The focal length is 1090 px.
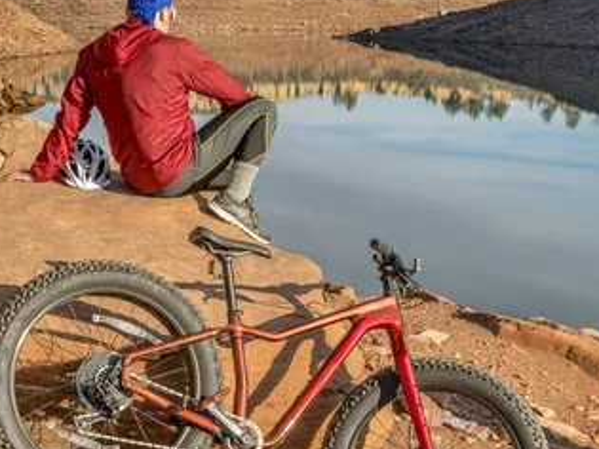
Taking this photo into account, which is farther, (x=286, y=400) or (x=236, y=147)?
(x=236, y=147)

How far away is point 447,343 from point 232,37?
56.2 metres

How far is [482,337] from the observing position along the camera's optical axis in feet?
27.2

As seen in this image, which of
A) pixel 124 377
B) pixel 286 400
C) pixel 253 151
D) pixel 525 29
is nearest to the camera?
pixel 124 377

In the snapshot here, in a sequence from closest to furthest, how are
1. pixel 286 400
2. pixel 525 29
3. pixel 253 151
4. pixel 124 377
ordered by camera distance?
pixel 124 377
pixel 286 400
pixel 253 151
pixel 525 29

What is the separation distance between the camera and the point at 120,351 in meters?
4.78

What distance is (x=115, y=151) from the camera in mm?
6144

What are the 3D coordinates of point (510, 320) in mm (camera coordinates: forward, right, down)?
(8599, 1660, 756)

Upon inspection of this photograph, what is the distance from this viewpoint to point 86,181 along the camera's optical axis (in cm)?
626

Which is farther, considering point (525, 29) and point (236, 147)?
point (525, 29)

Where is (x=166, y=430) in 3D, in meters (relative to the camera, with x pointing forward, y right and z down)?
(4.84, -0.60, 0.92)

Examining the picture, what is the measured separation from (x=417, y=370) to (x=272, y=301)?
3.75ft

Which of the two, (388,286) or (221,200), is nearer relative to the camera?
(388,286)

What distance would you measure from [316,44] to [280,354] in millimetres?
54781

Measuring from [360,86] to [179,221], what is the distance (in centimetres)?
2998

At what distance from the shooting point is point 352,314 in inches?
185

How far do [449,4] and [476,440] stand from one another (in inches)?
2964

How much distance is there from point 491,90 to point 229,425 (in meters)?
31.1

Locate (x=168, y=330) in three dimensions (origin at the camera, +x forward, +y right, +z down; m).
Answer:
(4.71, -0.57, 0.46)

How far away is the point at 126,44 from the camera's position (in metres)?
5.85

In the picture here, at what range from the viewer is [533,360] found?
8.05m

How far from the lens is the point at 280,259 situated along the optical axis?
591 cm

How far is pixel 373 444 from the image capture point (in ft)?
17.2
